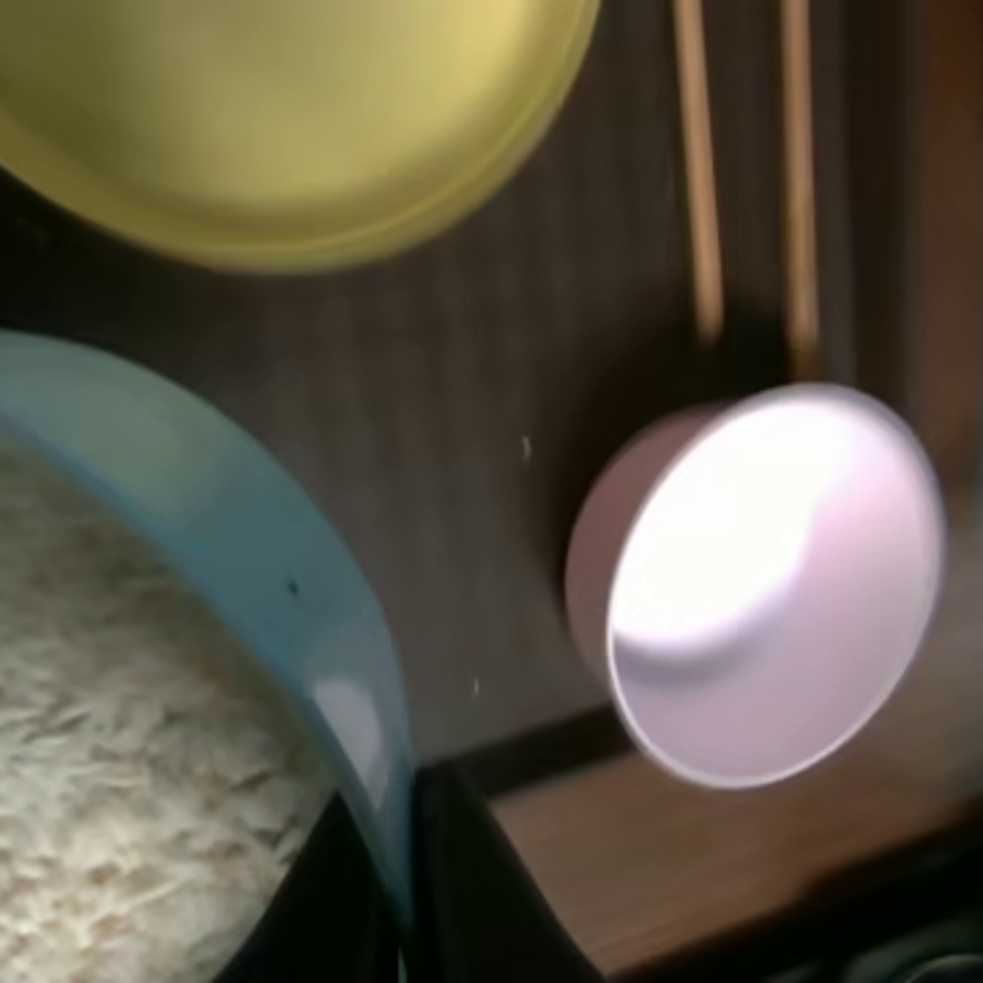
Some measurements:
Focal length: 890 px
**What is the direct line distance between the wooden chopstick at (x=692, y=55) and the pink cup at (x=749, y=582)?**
17.1 cm.

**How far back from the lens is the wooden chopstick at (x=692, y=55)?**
26.2 cm.

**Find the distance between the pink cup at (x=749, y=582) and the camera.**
30.8 cm.

